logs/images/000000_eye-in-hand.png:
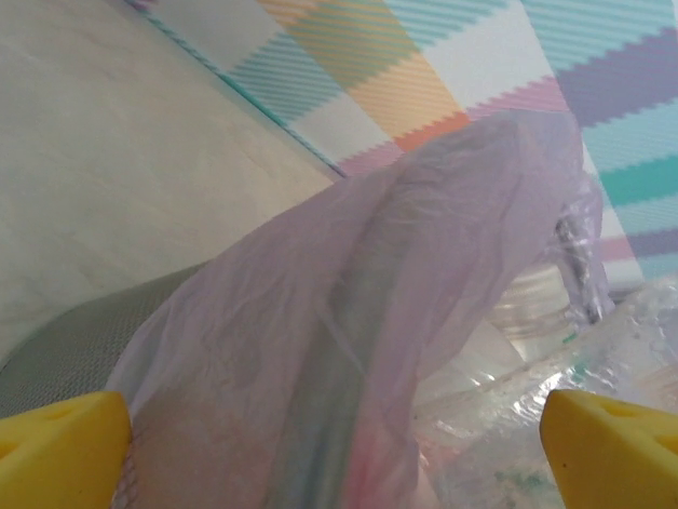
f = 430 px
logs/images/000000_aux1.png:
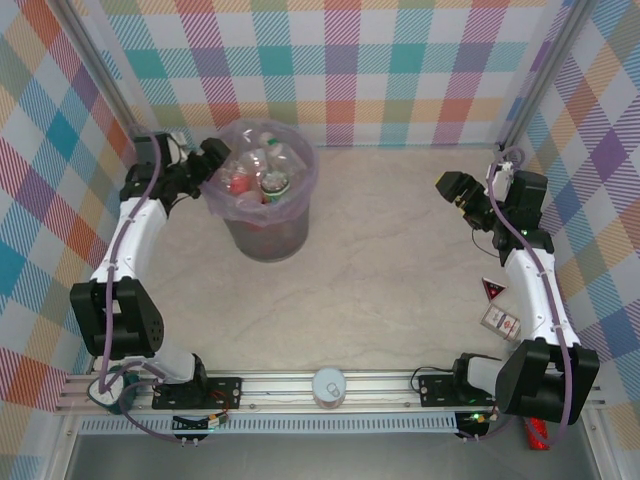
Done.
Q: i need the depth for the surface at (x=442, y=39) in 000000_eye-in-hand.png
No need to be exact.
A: 37 centimetres
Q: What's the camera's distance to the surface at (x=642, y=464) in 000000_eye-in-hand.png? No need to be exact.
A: 7 centimetres
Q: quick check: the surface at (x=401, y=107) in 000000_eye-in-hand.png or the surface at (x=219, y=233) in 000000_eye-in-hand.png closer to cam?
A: the surface at (x=219, y=233) in 000000_eye-in-hand.png
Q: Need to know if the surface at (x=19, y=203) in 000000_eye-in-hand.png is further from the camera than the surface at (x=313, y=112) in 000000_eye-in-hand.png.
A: no
